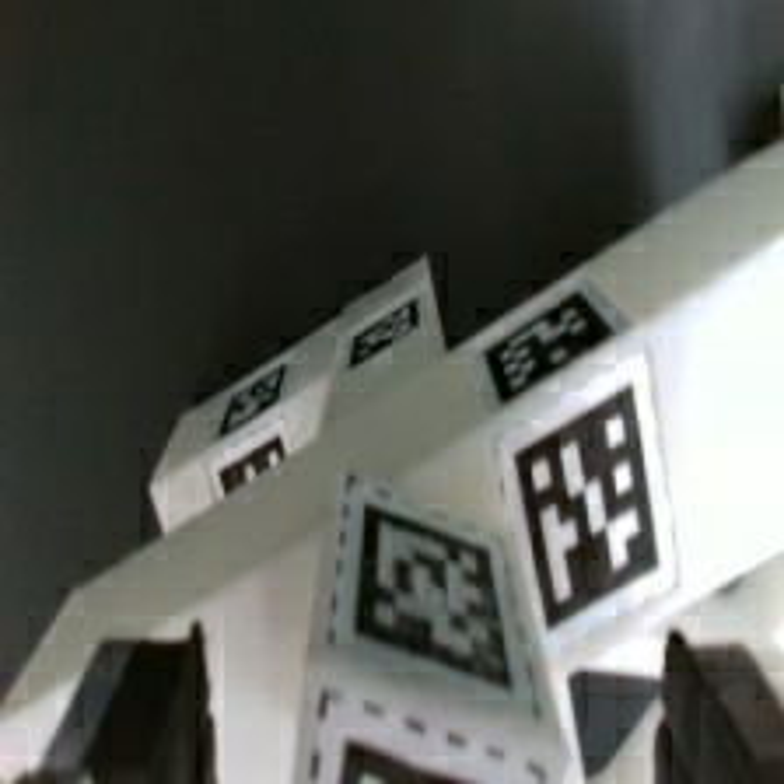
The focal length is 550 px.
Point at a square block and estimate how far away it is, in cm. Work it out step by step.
Location: (582, 481)
Opposite edges: (514, 519), (664, 486)
Size in the image = √((664 - 514)² + (519 - 486)²) = 154 px
Physical size ≈ 2.5 cm
Distance = focal length · physical size / size in the image = 550 · 2.5 / 154 = 8.9 cm
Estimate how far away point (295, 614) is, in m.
0.09
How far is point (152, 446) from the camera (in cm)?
19.5
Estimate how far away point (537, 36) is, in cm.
17.4
